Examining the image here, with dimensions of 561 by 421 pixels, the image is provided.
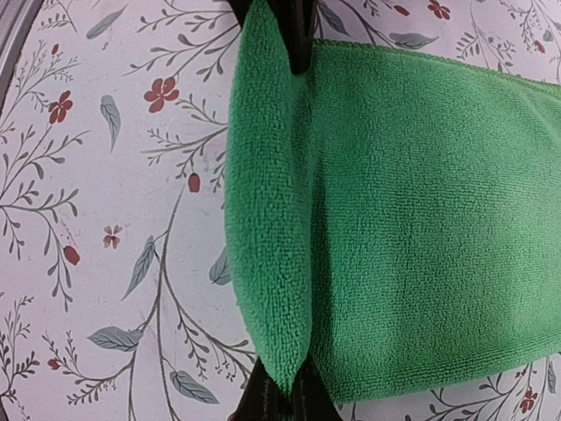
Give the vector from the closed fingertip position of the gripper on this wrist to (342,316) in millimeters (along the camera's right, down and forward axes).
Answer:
(20, -14, 8)

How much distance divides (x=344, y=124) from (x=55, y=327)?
0.165 meters

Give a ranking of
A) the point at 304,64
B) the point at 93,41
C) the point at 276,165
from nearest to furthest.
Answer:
the point at 276,165 < the point at 304,64 < the point at 93,41

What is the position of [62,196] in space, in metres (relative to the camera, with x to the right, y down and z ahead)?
(-0.107, -0.006, 0.119)

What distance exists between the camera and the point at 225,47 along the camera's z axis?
130mm

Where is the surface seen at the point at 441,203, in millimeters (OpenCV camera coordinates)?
(64, -2, 108)

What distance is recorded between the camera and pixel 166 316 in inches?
4.47

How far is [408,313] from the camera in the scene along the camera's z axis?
0.102 m

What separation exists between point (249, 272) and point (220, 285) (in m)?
0.044

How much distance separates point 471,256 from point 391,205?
0.042 meters

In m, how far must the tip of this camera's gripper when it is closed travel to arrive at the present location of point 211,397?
0.046

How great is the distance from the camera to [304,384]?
0.070 metres

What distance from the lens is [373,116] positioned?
4.48 inches

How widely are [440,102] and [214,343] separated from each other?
0.471ft

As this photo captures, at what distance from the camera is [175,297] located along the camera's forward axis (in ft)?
0.376

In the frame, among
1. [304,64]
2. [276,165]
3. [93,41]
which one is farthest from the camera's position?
[93,41]

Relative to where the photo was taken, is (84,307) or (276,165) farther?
(84,307)

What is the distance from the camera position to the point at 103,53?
0.129 meters

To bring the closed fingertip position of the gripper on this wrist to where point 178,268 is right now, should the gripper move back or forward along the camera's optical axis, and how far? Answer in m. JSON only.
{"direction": "forward", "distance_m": 0.023}

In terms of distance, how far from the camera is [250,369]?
112 millimetres

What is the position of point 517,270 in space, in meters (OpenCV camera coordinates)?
(0.106, 0.028, 0.104)

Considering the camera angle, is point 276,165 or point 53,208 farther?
point 53,208

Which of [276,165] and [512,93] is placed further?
[512,93]

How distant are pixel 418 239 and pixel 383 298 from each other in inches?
1.04

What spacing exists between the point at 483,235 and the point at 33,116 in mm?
237

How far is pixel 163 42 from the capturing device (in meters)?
0.130

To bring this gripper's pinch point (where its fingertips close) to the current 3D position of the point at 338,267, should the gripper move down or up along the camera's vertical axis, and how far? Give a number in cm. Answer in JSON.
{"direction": "up", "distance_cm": 3.1}
